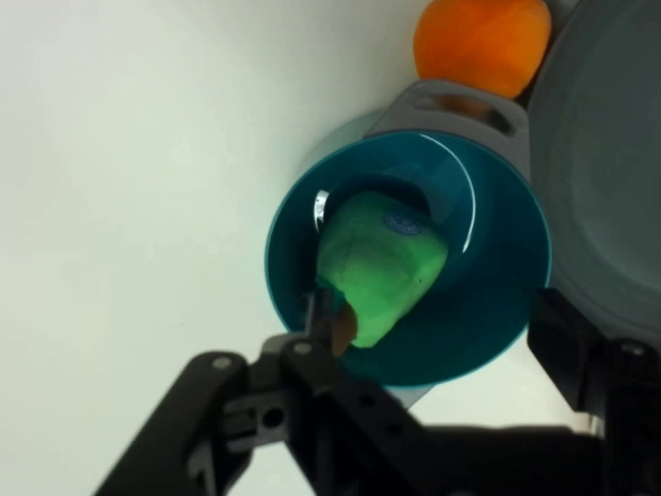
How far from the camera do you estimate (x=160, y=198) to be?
0.286 m

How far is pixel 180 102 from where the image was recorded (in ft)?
0.869

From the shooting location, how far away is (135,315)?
31.6 cm

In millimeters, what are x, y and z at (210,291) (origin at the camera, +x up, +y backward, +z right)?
(-26, -309, -73)

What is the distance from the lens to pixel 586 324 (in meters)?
0.135

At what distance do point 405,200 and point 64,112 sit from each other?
0.610 ft

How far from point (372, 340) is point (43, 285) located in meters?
0.212

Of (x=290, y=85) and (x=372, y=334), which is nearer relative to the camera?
(x=372, y=334)

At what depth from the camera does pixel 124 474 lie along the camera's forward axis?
0.275 feet

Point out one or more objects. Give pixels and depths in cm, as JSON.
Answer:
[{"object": "teal pot", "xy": [486, 324], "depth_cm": 23.6}, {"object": "green pear plushie", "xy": [383, 266], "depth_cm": 22.1}]

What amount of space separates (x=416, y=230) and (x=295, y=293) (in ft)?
0.210

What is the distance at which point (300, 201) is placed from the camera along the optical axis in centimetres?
23.4

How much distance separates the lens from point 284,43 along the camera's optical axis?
252mm

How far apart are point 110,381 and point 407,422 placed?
0.300 m

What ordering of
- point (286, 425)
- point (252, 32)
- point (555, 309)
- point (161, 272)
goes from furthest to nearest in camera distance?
point (161, 272)
point (252, 32)
point (555, 309)
point (286, 425)

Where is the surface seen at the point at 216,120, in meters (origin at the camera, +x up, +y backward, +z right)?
(0.067, -0.268, -0.060)

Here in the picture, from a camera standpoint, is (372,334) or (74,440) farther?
(74,440)

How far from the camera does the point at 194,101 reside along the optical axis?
0.264 m
